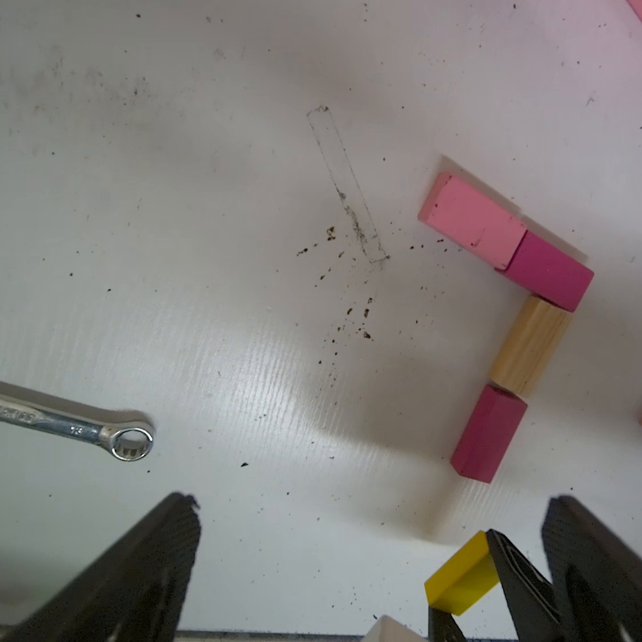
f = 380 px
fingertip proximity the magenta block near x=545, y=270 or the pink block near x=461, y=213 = pink block
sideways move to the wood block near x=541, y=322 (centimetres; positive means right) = 11.0
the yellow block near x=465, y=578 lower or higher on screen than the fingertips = lower
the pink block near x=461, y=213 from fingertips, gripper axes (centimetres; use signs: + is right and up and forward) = 5.0, 2.9, 15.2
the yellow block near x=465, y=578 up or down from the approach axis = down
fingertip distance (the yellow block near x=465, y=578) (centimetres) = 18.2
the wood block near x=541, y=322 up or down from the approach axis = down
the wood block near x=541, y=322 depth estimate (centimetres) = 25.1
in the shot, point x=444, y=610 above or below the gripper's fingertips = below
